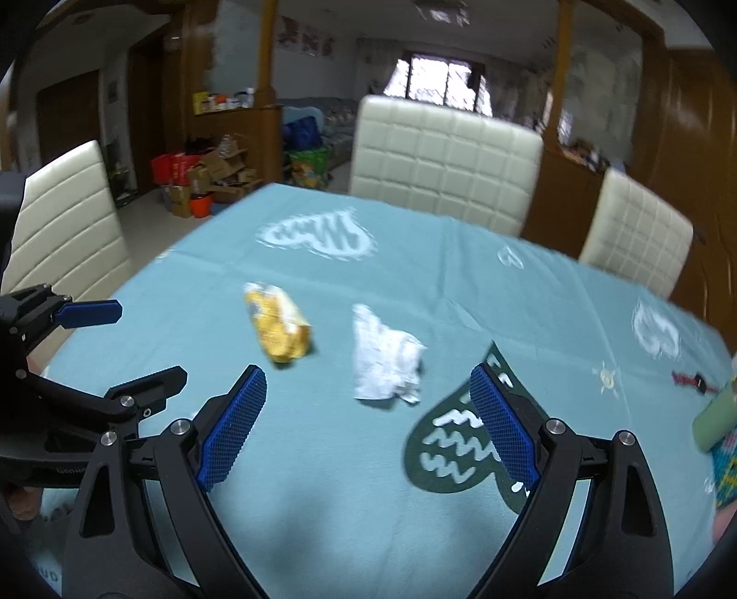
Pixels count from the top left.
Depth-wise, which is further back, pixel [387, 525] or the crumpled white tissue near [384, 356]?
The crumpled white tissue near [384, 356]
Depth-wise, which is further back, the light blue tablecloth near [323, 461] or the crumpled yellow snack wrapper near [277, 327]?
The crumpled yellow snack wrapper
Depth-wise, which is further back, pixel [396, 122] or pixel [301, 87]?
Pixel [301, 87]
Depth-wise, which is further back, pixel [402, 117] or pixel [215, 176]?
Pixel [215, 176]
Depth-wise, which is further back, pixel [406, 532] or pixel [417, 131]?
Pixel [417, 131]
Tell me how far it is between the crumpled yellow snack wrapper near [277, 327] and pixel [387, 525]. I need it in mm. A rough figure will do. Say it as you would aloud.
One hundred seventy-five millimetres
